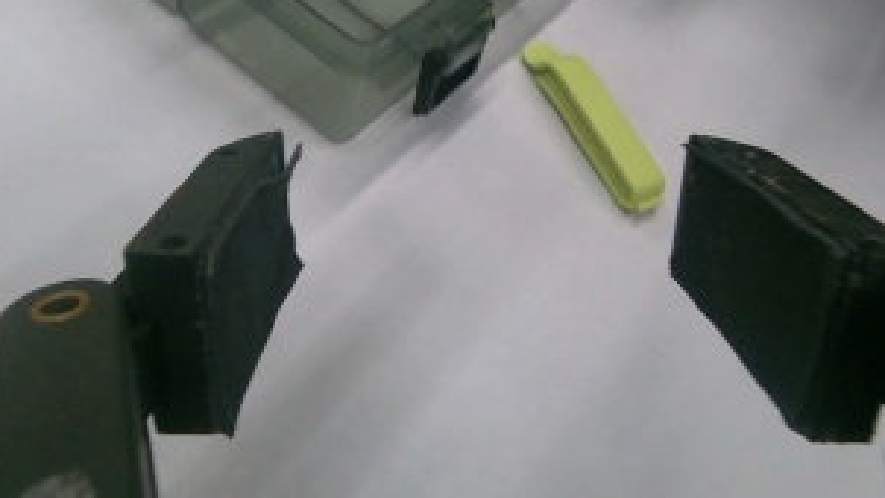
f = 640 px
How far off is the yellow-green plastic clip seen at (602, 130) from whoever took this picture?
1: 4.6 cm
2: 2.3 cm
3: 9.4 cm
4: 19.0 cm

4: 19.0 cm

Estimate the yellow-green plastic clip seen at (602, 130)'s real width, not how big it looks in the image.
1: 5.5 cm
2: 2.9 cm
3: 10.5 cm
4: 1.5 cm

4: 1.5 cm

